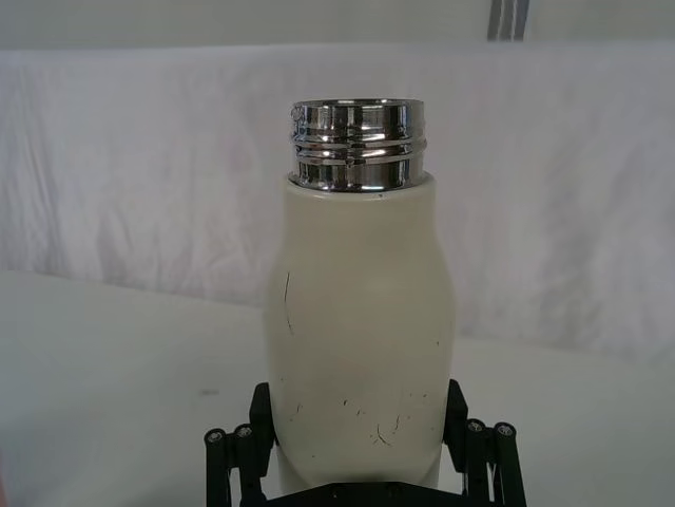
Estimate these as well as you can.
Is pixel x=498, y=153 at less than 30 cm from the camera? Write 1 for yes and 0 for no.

0

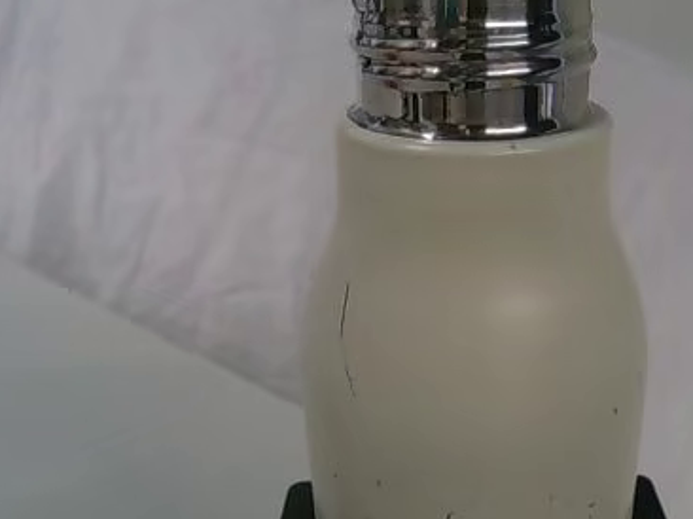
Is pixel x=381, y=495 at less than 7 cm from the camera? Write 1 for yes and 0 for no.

0

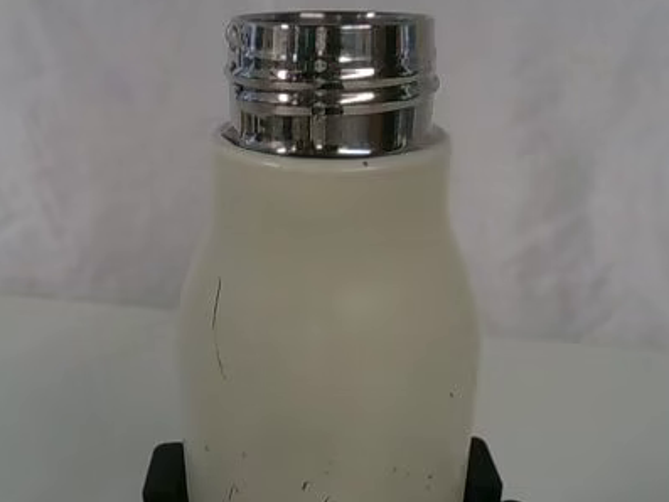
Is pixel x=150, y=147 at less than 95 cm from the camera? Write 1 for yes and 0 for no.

1

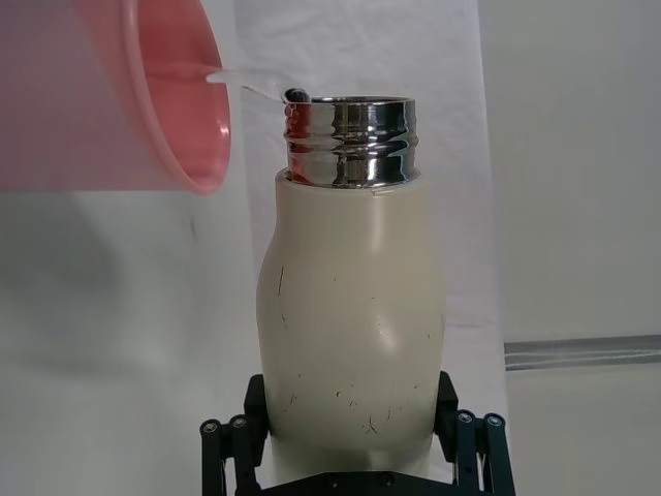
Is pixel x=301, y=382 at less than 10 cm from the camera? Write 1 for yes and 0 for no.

0

